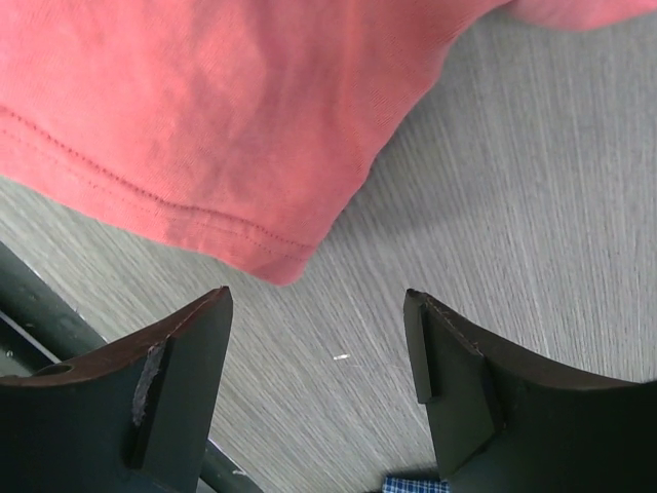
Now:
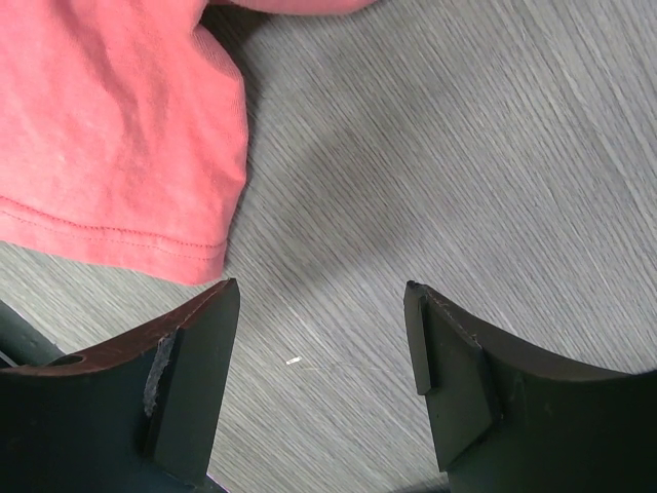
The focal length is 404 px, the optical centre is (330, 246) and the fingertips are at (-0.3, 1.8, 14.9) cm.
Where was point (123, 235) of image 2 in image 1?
[212, 219]
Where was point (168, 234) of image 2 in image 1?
[262, 224]
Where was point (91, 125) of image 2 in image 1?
[224, 87]
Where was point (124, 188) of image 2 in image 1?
[235, 168]
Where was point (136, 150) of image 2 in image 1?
[262, 126]
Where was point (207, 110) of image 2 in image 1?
[354, 91]
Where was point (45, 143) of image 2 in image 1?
[157, 98]
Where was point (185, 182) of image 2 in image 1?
[300, 170]
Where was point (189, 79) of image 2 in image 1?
[349, 48]
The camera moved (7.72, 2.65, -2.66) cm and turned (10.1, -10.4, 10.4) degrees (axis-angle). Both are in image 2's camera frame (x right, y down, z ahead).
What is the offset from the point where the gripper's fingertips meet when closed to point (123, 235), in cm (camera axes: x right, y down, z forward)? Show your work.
Same point in image 1: (212, 219)
Lens distortion: small
Without the rotation = (212, 219) rotated by (-10.1, 10.4, -10.4) degrees = (291, 305)
Parallax in x = 291 - 123 = 168 px
Pixels from centre = 291 - 330 = -39 px
Depth = (focal length * move right - pixels from centre * move ahead) / parallax = (404 * 7.72 - (-39) * (-2.66)) / 168 = (3118.88 - 103.74) / 168 = 3015.14 / 168 = 17.9 cm
Right of the camera = (x - centre x) * depth / focal length = (123 - 330) * 17.9 / 404 = -9.2 cm
Down from the camera = (y - centre y) * depth / focal length = (235 - 246) * 17.9 / 404 = -0.5 cm
Offset = (right, down, depth) - fingertips = (-9.2, -0.5, 17.9) - (-0.3, 1.8, 14.9) = (-8.9, -2.3, 3.0) cm
If I closed now, would that point be between the fingertips? no
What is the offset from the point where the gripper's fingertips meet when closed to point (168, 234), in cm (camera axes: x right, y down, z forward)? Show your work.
Same point in image 1: (262, 224)
Lens distortion: small
Without the rotation = (262, 224) rotated by (-10.1, 10.4, -10.4) degrees = (339, 301)
Parallax in x = 339 - 168 = 171 px
Pixels from centre = 339 - 330 = 9 px
Depth = (focal length * move right - pixels from centre * move ahead) / parallax = (404 * 7.72 - 9 * (-2.66)) / 171 = (3118.88 - (-23.94)) / 171 = 3142.82 / 171 = 18.4 cm
Right of the camera = (x - centre x) * depth / focal length = (168 - 330) * 18.4 / 404 = -7.4 cm
Down from the camera = (y - centre y) * depth / focal length = (234 - 246) * 18.4 / 404 = -0.5 cm
Offset = (right, down, depth) - fingertips = (-7.4, -0.5, 18.4) - (-0.3, 1.8, 14.9) = (-7.1, -2.3, 3.5) cm
If I closed now, would that point be between the fingertips? no
